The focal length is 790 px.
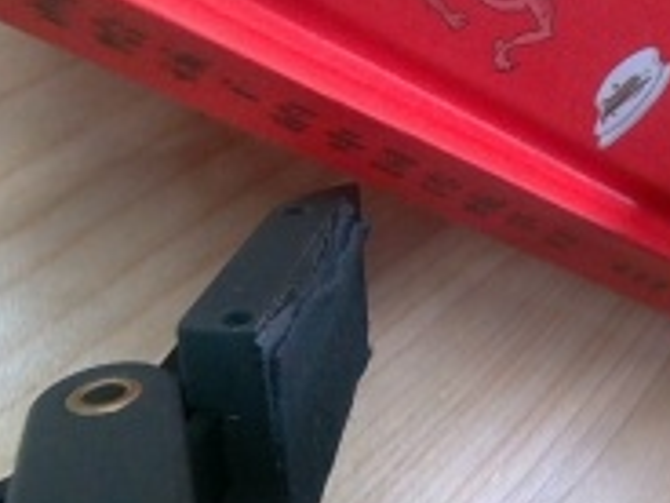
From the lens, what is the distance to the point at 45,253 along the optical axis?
123 mm

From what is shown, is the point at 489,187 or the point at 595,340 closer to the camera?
the point at 489,187

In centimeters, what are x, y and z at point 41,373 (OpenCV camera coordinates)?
(-3.8, 1.6, 11.8)

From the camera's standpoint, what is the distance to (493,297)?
0.151 m

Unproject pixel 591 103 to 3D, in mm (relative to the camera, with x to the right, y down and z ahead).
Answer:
(34, -20, 101)

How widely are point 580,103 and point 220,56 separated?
0.160 ft

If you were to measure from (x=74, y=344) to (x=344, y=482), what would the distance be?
0.148ft

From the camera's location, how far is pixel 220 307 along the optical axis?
71 millimetres

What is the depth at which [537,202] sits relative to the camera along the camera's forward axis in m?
0.104

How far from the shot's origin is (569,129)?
4.08 inches

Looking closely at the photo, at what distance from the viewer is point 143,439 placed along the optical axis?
6.3 centimetres

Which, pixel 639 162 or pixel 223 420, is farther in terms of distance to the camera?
pixel 639 162

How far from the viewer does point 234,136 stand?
0.455ft

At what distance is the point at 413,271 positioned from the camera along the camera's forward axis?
14.5 cm

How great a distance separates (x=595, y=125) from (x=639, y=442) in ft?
0.267

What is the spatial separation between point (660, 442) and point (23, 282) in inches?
4.78

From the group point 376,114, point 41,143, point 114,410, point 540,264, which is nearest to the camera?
point 114,410

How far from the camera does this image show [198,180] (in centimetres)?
13.4

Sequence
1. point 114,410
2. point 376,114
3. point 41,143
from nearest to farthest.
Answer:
1. point 114,410
2. point 376,114
3. point 41,143

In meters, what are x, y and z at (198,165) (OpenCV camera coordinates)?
(-0.021, -0.014, 0.135)

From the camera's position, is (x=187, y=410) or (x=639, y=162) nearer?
(x=187, y=410)

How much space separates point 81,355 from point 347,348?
4.9cm

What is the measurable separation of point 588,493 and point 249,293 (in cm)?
10.2
